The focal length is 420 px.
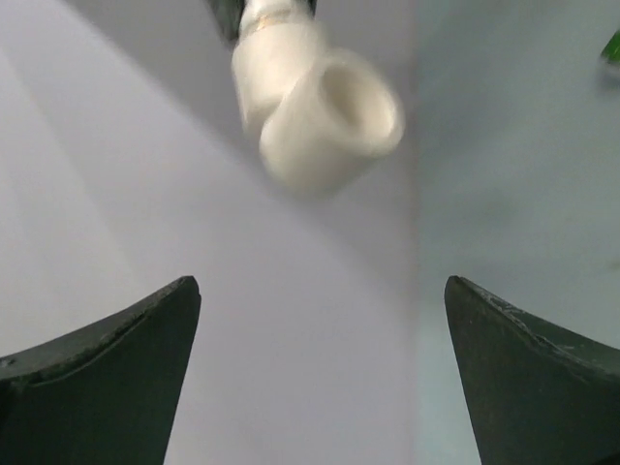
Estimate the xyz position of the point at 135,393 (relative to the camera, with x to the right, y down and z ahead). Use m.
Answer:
(-0.041, 0.038, 0.100)

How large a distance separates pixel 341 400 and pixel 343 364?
0.221 feet

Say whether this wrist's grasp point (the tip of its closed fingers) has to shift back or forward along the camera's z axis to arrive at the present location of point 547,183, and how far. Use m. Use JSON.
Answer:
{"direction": "forward", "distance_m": 0.310}

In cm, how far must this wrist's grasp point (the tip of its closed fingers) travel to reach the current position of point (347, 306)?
65.7

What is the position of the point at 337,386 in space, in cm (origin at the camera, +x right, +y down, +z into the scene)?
(5.3, 29.0, 78.2)

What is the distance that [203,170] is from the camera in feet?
2.485

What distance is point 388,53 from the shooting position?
82.7 centimetres

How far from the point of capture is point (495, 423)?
0.331 ft

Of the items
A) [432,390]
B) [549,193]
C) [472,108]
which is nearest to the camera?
[549,193]

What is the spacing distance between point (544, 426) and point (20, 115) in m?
0.853

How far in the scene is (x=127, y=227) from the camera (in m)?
0.730

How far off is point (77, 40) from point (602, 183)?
2.672 feet

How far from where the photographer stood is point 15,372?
68mm

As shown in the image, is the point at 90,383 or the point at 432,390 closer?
the point at 90,383

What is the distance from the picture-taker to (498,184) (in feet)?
1.794

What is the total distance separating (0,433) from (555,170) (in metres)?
0.509

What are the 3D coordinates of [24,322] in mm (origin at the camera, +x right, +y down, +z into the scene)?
(-466, 147, 696)

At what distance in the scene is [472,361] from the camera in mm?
117

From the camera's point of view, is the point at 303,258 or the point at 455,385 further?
the point at 303,258

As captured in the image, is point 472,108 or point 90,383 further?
point 472,108

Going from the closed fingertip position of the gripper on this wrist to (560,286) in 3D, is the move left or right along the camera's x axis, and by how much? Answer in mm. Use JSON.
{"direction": "right", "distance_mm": 267}

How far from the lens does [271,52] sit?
0.139 meters

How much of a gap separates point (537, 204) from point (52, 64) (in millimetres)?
786

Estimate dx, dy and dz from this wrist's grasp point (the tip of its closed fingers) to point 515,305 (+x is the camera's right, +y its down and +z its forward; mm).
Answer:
(253, 73, 356)

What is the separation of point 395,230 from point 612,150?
0.456m

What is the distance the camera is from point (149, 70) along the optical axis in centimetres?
74.8

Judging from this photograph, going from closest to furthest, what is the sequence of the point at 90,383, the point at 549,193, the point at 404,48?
the point at 90,383, the point at 549,193, the point at 404,48
